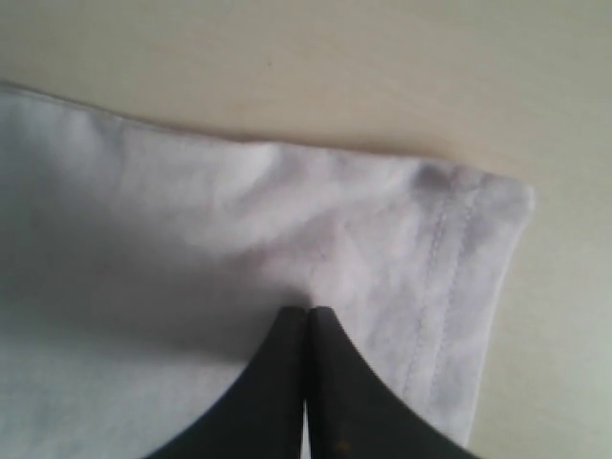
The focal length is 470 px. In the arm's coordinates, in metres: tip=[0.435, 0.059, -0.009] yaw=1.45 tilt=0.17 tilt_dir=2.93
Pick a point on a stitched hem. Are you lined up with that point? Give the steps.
Stitched hem: at (445, 286)
Where the gripper would land: (301, 325)
Offset right in the picture ≈ 0.038 m
Offset up in the picture ≈ 0.011 m
Picture right, in the arm's axes = (cos(yaw), sin(yaw)) = (cos(1.45), sin(1.45)) = (0.121, 0.993)
Picture up, in the arm's axes = (-sin(yaw), cos(yaw)) = (-0.993, 0.121)
Move = offset right * picture right + offset up * picture up = 0.038 * (0.121, 0.993) + 0.011 * (-0.993, 0.121) = (-0.006, 0.039) m
New position = tip + move = (0.435, 0.059) + (-0.006, 0.039) = (0.429, 0.098) m
Length of the move = sqrt((-0.006)^2 + 0.039^2) = 0.039 m
Lined up (within 0.02 m)? 0.039 >= 0.02, so no
